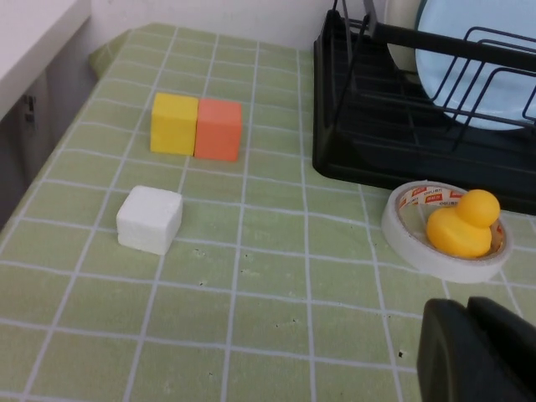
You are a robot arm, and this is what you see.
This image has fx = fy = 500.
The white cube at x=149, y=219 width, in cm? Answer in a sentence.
Measured across, the white cube at x=149, y=219 comes to 4.3 cm.
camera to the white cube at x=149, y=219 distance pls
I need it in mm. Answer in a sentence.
The white cube at x=149, y=219 is at a depth of 319 mm.
